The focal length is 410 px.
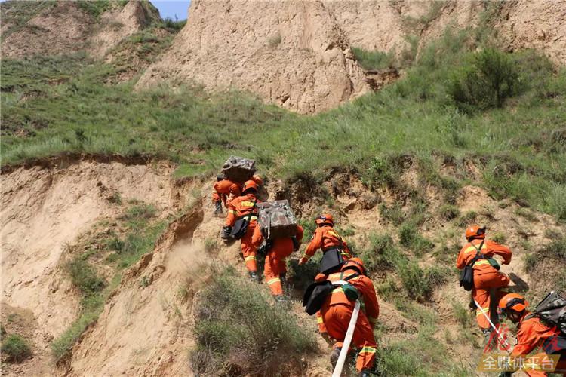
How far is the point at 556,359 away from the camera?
423 centimetres

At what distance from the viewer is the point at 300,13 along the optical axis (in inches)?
679

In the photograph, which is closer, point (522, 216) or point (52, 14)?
point (522, 216)

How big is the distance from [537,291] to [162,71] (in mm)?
17730

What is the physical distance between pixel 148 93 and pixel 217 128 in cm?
586

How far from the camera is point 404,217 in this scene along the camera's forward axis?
7977 millimetres

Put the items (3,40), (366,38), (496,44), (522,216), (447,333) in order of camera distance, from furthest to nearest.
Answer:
(3,40) → (366,38) → (496,44) → (522,216) → (447,333)

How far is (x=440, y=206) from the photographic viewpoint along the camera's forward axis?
7840 millimetres

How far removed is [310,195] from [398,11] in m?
14.1

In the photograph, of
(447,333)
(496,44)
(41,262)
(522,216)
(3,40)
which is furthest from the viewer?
(3,40)

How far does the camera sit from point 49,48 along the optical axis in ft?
98.0

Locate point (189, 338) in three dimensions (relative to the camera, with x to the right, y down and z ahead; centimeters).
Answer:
(-124, 200, 550)

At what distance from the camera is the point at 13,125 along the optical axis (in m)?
14.7

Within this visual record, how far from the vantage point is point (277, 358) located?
4816mm

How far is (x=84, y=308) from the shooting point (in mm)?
9016

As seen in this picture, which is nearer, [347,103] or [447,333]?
[447,333]

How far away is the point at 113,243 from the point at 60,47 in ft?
84.9

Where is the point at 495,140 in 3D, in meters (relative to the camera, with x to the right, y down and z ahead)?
(4.66, -1.05, 9.05)

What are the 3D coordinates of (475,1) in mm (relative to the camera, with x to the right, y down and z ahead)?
(7190, -6964, 15375)

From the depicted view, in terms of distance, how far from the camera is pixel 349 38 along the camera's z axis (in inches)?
738

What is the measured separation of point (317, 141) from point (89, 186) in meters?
6.76

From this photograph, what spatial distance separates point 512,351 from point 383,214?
381 centimetres

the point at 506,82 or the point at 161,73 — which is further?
the point at 161,73
